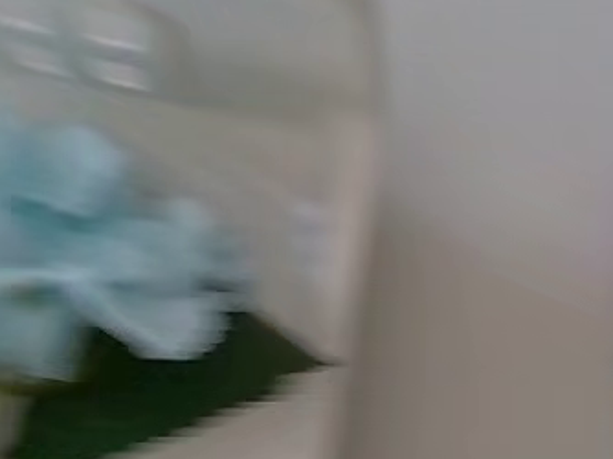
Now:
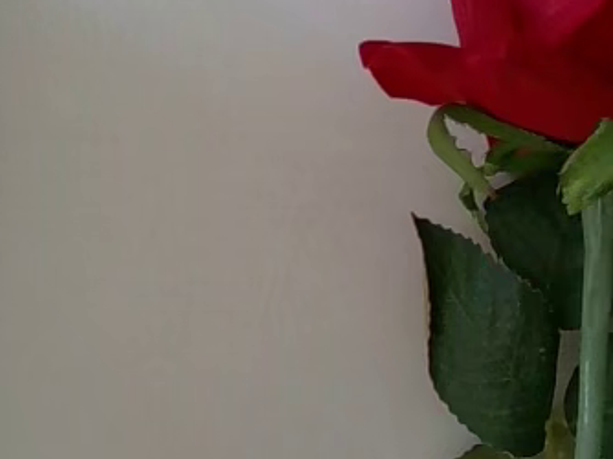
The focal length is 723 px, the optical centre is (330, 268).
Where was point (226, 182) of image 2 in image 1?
[553, 349]
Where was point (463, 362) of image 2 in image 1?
out of view
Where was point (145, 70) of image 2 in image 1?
[512, 287]
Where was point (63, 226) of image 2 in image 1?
[463, 378]
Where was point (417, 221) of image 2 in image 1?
out of view
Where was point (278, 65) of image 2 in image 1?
[581, 283]
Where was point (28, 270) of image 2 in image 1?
[442, 405]
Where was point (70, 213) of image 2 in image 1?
[467, 371]
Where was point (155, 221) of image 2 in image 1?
[514, 373]
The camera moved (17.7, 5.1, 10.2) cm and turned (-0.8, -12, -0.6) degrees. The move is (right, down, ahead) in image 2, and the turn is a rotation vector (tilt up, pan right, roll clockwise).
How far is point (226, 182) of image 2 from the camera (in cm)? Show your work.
Same point in image 1: (553, 349)
Lens distortion: small
With the camera's turn undone = (553, 349) rotated by (0.8, 12, 0.6) degrees = (732, 349)
Disparity in x = 732 − 226 = 506 px
Pixels from centre = 732 − 330 = 402 px
Depth = (focal length × move right − pixels from centre × move ahead) ÷ disparity = (723 × 17.7 − 402 × 10.2) ÷ 506 = (12797.1 − 4100.4) ÷ 506 = 8696.7 ÷ 506 = 17.2 cm
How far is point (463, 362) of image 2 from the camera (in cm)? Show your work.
Same point in image 1: out of view, so can't triangulate
Estimated depth ≈ 15.7 cm
